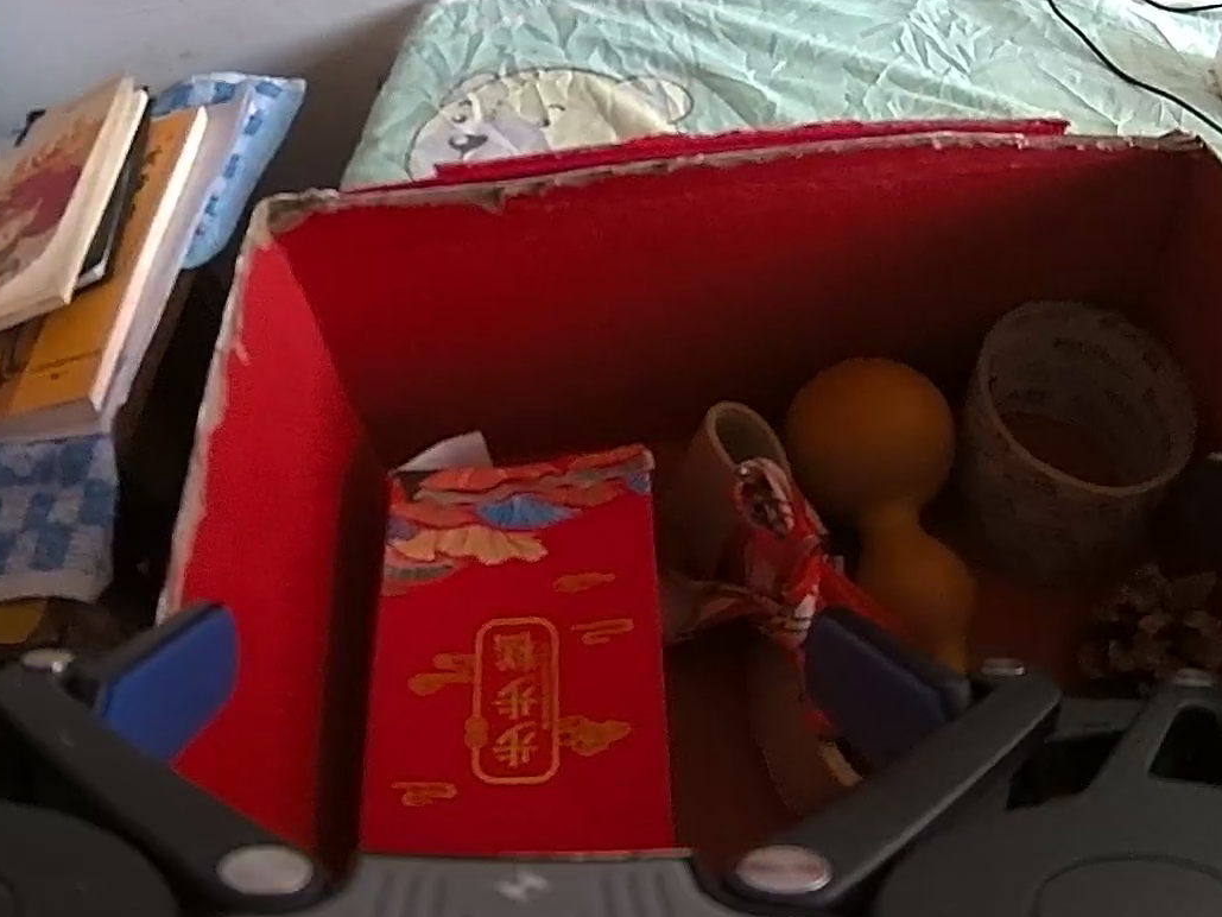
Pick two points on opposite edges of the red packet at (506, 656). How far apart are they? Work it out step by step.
Real span ≈ 7.7 cm
Endpoints: (373, 664), (660, 647)
Span in pixels = √((660 - 373)² + (664 - 647)²) = 288 px
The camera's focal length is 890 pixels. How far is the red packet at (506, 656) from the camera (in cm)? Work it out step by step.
Depth = focal length × real span / span in pixels = 890 × 7.7 / 288 = 23.8 cm
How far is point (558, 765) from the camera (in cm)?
20.8
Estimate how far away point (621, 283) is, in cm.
25.6
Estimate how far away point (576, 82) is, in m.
0.481
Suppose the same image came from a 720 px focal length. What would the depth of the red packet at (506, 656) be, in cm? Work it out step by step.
Depth = focal length × real span / span in pixels = 720 × 7.7 / 288 = 19.2 cm
